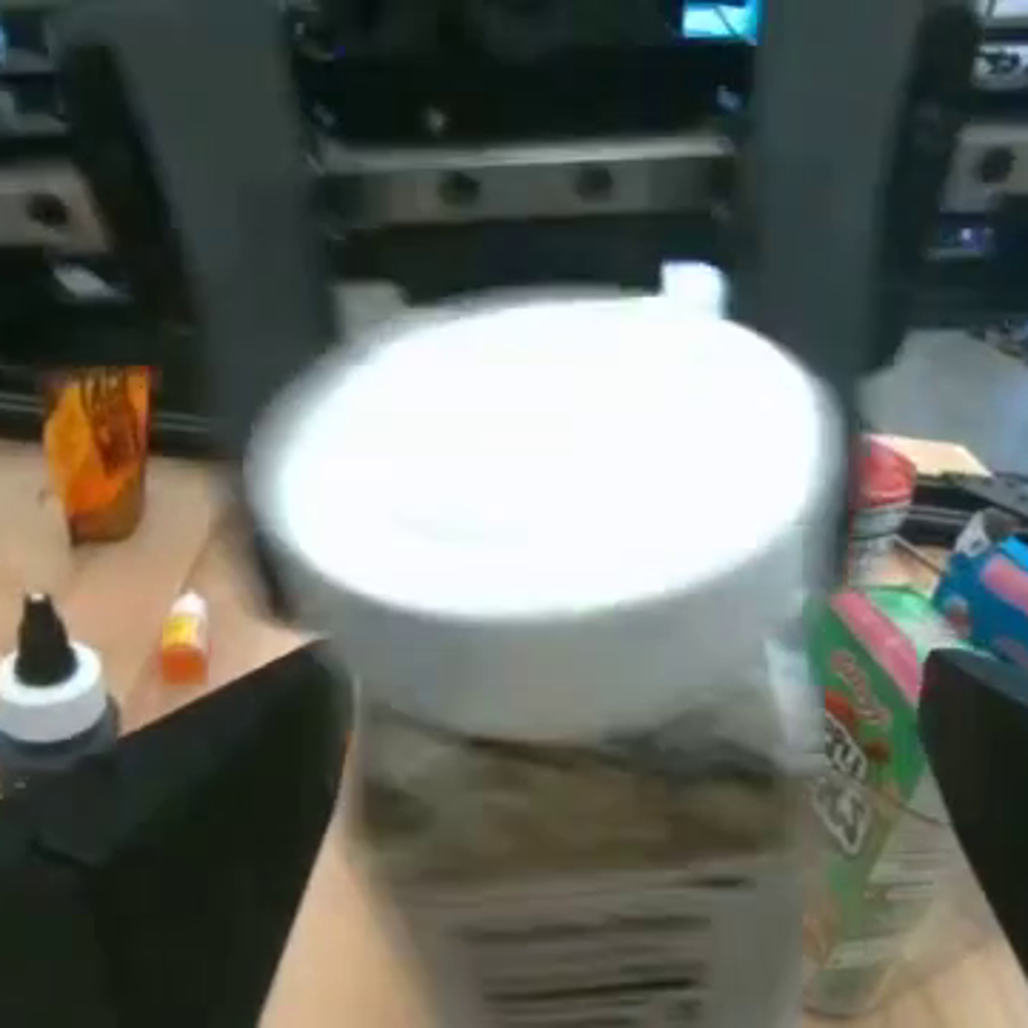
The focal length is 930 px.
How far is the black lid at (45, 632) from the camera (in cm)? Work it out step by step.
True size ≈ 2.5 cm
Edge pixels: (45, 595), (45, 686)
Size in the image = 686 − 595 = 91 px
Depth = focal length × true size / size in the image = 930 × 2.5 / 91 = 25.5 cm
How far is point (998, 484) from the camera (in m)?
0.675
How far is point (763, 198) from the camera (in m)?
0.108
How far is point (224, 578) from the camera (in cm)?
45.6
